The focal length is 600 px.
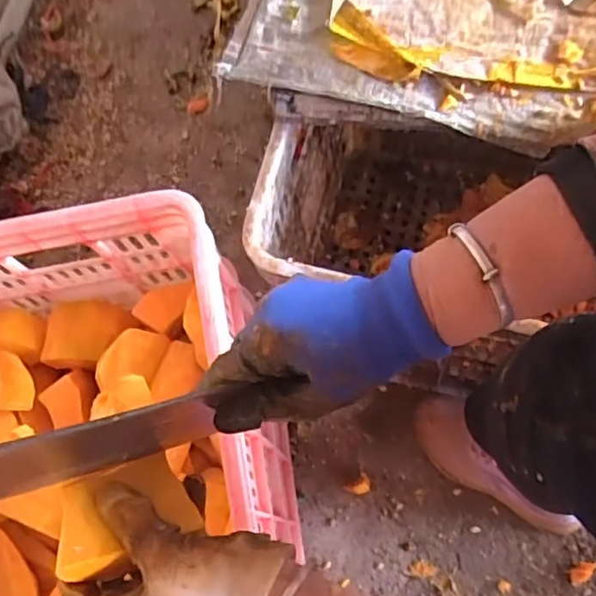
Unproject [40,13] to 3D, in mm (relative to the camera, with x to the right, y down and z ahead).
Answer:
(-447, -477, 1200)

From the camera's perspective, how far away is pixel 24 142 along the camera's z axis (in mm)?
1111

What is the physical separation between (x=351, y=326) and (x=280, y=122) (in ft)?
1.205

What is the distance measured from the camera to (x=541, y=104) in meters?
0.586

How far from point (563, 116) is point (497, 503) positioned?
1.499ft

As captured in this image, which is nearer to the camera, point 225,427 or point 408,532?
point 225,427

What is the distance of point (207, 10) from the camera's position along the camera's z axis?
1134 mm

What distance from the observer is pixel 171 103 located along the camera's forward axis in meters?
1.081

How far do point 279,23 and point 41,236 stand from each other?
319 millimetres

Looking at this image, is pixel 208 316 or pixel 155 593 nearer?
pixel 155 593

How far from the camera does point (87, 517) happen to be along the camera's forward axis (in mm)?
331

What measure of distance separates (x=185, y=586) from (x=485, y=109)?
497mm

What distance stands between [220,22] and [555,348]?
0.905m

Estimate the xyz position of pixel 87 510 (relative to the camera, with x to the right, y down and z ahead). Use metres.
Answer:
(-0.120, 0.125, 0.334)

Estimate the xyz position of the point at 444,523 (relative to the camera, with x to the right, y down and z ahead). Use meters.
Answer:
(0.194, 0.300, 0.735)

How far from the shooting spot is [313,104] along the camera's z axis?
2.063ft

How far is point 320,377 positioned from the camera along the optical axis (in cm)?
32.7

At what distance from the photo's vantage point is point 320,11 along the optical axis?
0.666 m

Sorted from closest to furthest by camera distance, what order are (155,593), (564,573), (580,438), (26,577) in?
(155,593) < (580,438) < (26,577) < (564,573)

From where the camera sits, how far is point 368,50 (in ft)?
2.053

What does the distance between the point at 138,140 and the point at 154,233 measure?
499 mm

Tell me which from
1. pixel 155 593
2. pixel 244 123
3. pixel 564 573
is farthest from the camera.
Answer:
pixel 244 123

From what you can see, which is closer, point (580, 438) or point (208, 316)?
point (580, 438)
